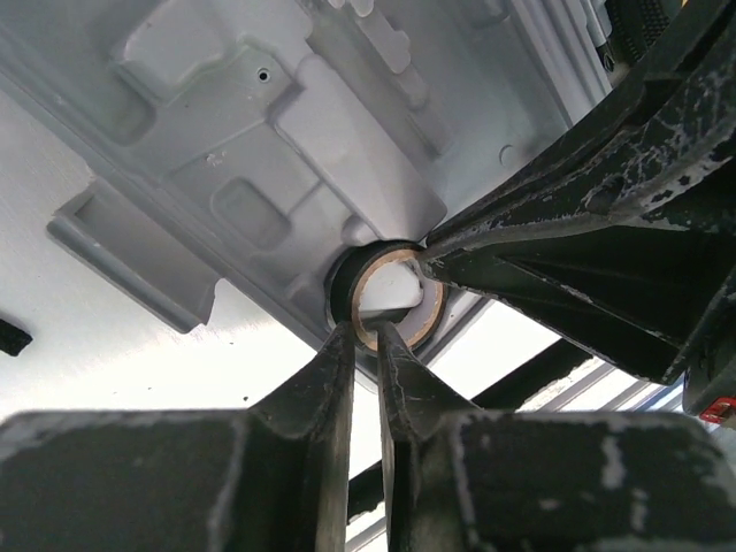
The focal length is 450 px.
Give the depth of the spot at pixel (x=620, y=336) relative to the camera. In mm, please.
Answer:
Depth: 128 mm.
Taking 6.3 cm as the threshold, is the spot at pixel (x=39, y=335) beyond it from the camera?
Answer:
Yep.
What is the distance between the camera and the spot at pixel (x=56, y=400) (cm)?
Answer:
Looks like 14.6 cm.
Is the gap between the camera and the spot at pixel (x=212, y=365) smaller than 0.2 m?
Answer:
Yep.
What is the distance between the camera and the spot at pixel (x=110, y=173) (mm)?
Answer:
Roughly 110 mm from the viewpoint.
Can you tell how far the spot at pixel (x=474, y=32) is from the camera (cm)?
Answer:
That's 15.1 cm.
